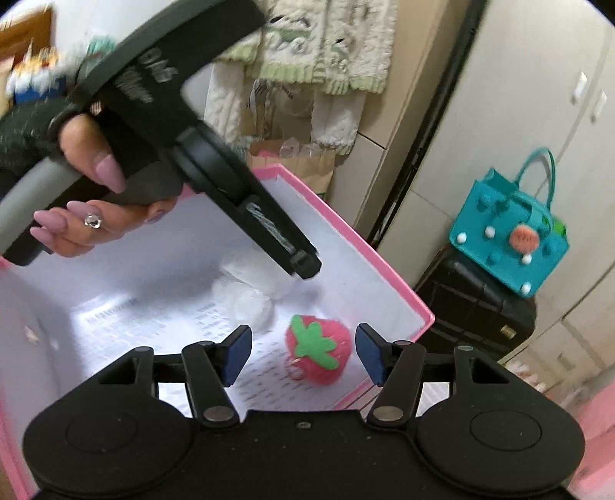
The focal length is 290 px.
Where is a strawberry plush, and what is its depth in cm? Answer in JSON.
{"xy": [317, 354], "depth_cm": 23.6}
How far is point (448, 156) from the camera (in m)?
0.731
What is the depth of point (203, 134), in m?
0.089
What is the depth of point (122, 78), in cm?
6.6
